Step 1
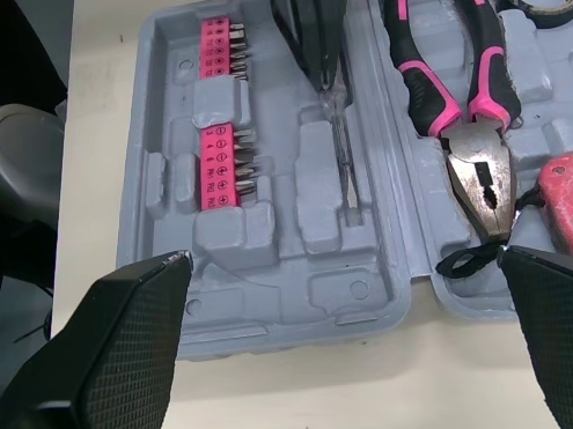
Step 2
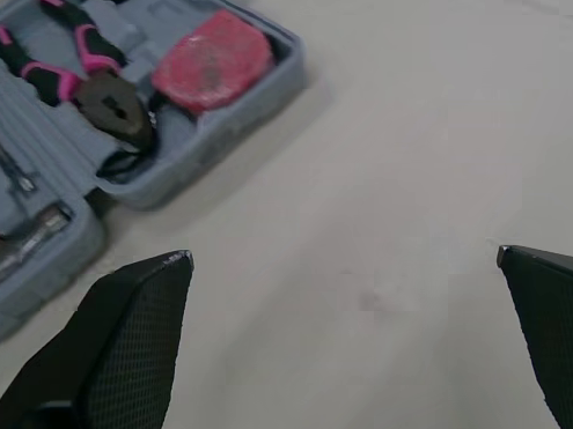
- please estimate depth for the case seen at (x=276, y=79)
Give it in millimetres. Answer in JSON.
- {"result_mm": 219}
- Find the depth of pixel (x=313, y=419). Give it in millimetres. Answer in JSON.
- {"result_mm": 152}
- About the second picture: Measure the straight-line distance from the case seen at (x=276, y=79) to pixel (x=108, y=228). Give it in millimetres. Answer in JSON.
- {"result_mm": 106}
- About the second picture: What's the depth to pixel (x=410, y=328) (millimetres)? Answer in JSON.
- {"result_mm": 161}
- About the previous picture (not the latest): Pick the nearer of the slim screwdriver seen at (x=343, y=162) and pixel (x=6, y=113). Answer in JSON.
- {"result": "slim screwdriver seen at (x=343, y=162)"}
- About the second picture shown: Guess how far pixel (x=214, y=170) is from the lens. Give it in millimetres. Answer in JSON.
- {"result_mm": 220}
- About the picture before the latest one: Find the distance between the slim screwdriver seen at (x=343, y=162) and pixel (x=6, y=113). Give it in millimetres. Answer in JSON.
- {"result_mm": 248}
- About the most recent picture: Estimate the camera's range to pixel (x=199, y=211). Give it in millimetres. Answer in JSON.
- {"result_mm": 209}
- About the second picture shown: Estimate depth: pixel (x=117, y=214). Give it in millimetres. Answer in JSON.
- {"result_mm": 221}
